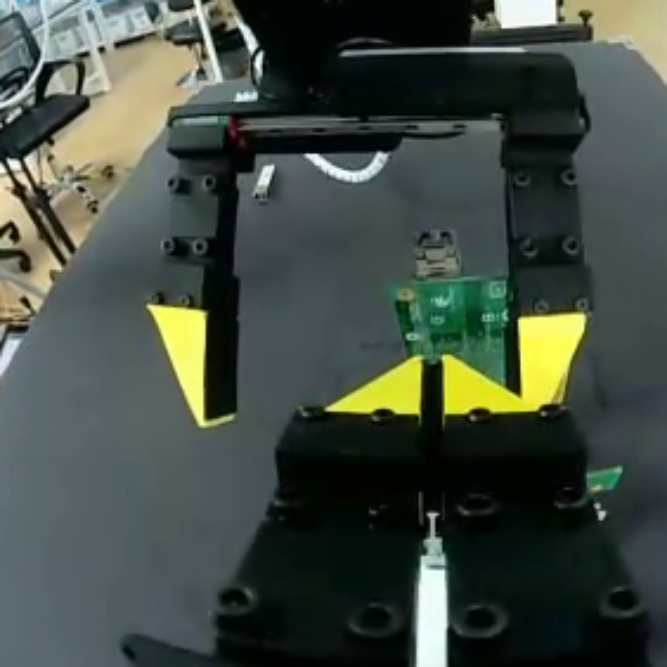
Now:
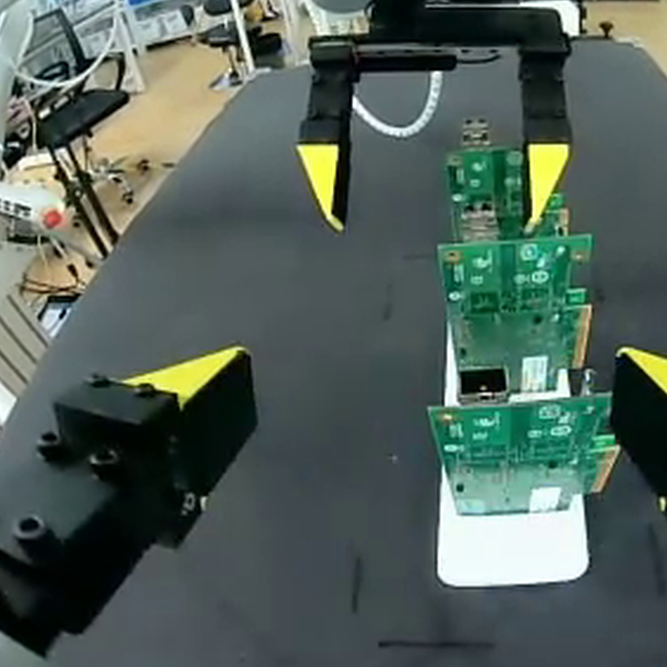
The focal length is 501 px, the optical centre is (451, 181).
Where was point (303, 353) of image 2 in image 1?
[241, 476]
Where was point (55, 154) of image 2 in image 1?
[11, 169]
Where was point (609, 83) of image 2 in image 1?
[604, 91]
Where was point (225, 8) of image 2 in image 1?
[188, 4]
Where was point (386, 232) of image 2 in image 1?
[337, 308]
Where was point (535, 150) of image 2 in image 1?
[531, 320]
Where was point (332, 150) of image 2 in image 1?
[196, 316]
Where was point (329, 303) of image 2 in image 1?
[269, 408]
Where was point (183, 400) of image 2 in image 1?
on the gripper
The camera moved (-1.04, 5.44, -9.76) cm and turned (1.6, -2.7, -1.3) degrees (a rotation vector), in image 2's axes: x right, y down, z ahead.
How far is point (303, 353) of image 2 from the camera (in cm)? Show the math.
In image 1: (241, 476)
Lens distortion: too large to triangulate
Depth ≈ 34.2 cm
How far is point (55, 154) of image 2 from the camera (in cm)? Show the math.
In image 1: (11, 169)
Lens distortion: too large to triangulate
Depth ≈ 134.7 cm
